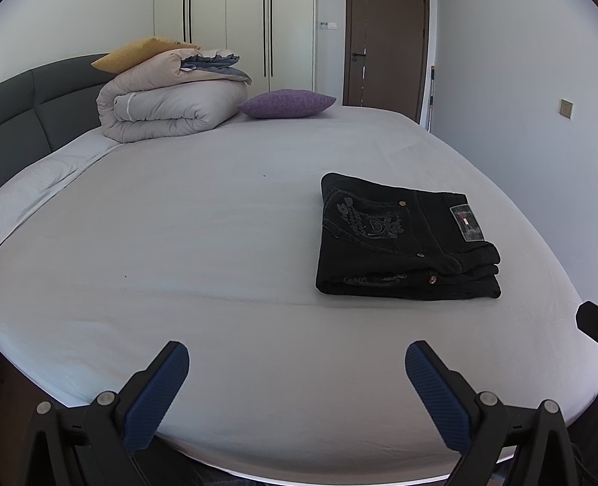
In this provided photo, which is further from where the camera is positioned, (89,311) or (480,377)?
(89,311)

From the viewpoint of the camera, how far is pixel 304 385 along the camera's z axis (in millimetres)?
195

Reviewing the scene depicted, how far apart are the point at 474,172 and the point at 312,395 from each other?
73.8 cm

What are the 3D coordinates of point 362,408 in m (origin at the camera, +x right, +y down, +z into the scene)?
(0.051, 0.129, 0.176)

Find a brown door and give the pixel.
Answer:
(385, 35)

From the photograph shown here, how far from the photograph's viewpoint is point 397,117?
1211mm

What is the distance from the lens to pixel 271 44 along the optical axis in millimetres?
2105

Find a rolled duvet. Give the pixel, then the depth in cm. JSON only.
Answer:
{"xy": [171, 95], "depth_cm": 88.6}

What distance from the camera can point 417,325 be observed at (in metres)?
0.241

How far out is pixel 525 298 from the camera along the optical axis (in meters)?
0.259

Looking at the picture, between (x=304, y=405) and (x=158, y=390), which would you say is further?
(x=304, y=405)

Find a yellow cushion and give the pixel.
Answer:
(140, 54)

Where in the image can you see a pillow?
(25, 198)

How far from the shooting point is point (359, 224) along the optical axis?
0.326 meters

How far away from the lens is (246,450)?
14.8 cm

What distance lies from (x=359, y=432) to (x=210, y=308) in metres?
0.187

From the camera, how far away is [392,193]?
0.397 meters

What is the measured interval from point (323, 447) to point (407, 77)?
3.690 meters

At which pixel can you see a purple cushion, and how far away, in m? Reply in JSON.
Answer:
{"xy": [285, 103], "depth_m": 1.051}

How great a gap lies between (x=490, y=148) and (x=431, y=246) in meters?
2.128

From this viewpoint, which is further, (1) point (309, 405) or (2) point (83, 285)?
(2) point (83, 285)

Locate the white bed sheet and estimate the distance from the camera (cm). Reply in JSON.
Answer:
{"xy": [188, 246], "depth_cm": 35.0}

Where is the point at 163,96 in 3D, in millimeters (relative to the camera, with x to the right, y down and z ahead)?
(-557, -618, 885)
